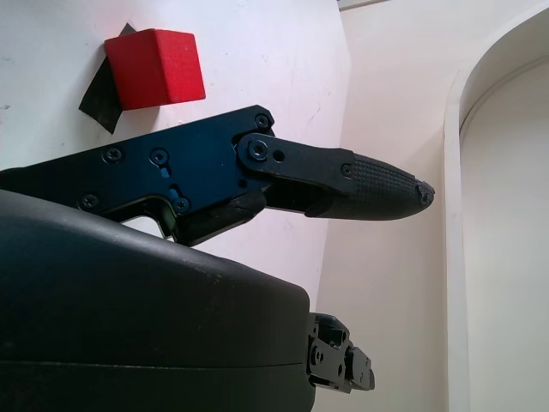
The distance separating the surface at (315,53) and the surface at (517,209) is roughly 40.7 cm.
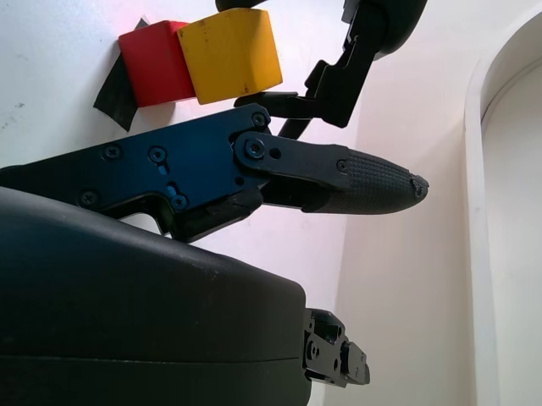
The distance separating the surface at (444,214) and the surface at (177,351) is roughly 54.7 cm.
